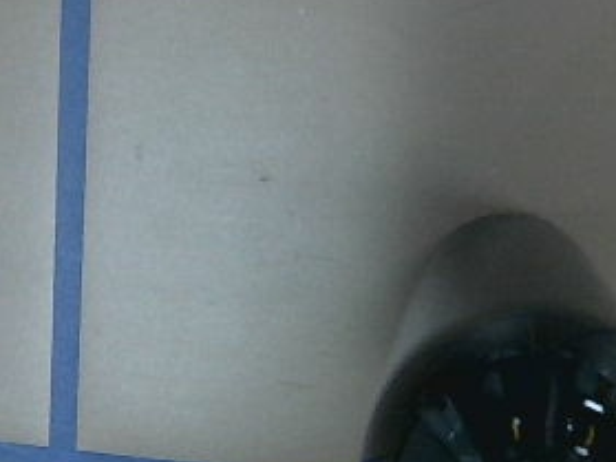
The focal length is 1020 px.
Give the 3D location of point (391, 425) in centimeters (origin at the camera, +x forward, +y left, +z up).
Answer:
(21.3, -1.7, -4.1)

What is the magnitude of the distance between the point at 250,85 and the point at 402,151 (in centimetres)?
5.6

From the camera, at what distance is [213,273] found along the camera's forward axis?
1.218ft

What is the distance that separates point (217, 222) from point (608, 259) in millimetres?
138

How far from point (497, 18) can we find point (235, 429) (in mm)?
175

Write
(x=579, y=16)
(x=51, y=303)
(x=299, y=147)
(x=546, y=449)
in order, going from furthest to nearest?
(x=51, y=303) → (x=299, y=147) → (x=579, y=16) → (x=546, y=449)

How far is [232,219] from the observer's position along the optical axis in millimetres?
366

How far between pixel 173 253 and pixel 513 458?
0.204 metres

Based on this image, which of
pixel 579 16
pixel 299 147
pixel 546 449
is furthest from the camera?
pixel 299 147

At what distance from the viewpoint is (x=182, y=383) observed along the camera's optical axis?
14.99 inches

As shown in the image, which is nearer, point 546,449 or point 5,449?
point 546,449

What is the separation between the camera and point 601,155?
1.117 feet

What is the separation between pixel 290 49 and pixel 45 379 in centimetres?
15.0

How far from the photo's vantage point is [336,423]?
1.226 feet

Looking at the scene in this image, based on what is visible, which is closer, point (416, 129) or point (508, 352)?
point (508, 352)

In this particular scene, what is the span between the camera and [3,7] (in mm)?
366

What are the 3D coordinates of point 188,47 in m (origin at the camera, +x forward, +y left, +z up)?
(0.358, 0.039, 0.062)

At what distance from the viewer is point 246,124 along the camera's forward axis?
35.9 centimetres

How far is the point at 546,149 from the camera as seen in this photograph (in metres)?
0.343

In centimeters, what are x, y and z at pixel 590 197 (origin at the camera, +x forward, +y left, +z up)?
(34.3, -9.7, 1.2)

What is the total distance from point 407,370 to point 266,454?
17.2cm

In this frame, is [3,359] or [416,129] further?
[3,359]

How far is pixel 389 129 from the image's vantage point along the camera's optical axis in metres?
0.351
